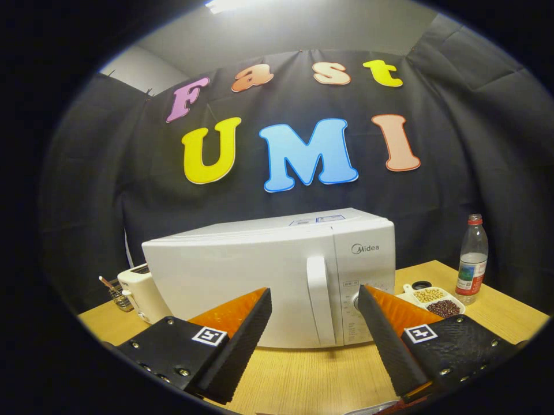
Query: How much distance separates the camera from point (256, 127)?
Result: 721 millimeters
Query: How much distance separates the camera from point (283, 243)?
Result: 201 millimeters
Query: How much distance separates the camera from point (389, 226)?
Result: 176 millimeters
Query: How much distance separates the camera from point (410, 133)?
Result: 592 millimeters
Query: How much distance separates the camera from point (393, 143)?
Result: 604 millimeters
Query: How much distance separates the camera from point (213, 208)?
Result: 731 millimeters
